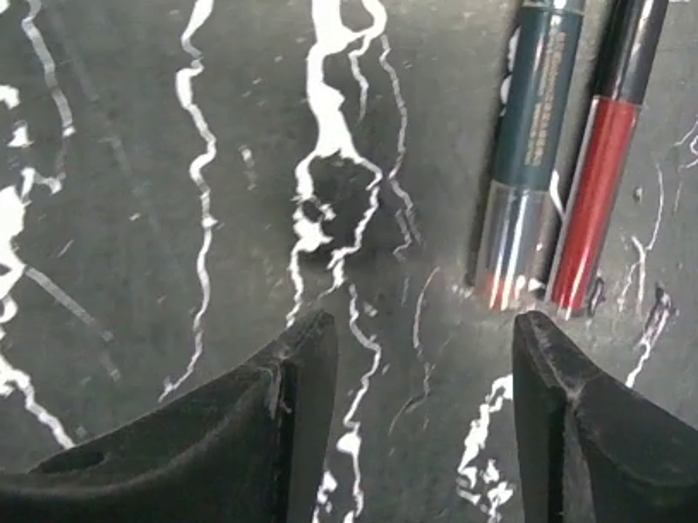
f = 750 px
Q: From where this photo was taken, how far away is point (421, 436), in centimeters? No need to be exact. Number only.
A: 24
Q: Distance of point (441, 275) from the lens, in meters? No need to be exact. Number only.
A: 0.22
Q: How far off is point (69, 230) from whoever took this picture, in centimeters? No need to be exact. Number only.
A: 22
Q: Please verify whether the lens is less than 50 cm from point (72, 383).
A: Yes.
